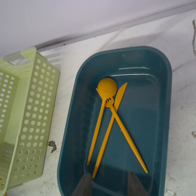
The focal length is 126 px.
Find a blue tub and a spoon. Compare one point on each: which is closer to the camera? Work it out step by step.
Blue tub: pixel (169, 77), depth: about 16.5 cm
Spoon: pixel (107, 87), depth: about 25.7 cm
Compare the depths: 16.5 < 25.7
Closer: blue tub
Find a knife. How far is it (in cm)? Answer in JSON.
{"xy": [120, 94], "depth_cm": 25.7}
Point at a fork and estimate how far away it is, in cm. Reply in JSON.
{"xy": [131, 143], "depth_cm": 22.3}
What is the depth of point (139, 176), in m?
0.211
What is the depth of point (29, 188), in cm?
31.2
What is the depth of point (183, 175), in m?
0.189
